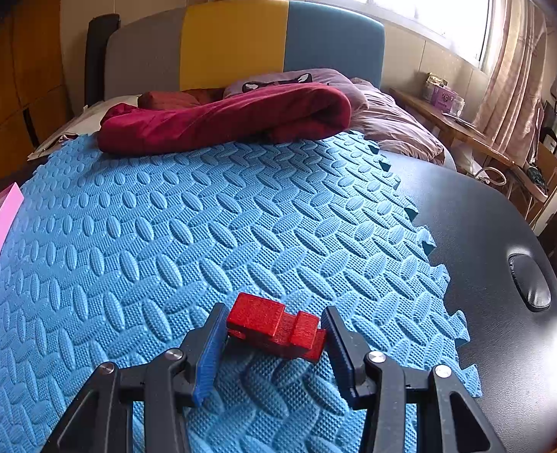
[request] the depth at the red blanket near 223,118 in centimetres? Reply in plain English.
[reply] I'd say 23.5 cm.
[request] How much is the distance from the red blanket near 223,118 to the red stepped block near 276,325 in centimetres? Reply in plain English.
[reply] It's about 22.4 cm.
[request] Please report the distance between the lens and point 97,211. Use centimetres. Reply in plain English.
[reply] 17.1 cm, roughly.
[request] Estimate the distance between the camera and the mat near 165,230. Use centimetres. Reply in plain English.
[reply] I'd estimate 16.3 cm.
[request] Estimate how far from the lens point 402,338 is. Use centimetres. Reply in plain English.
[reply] Estimated at 12.1 cm.
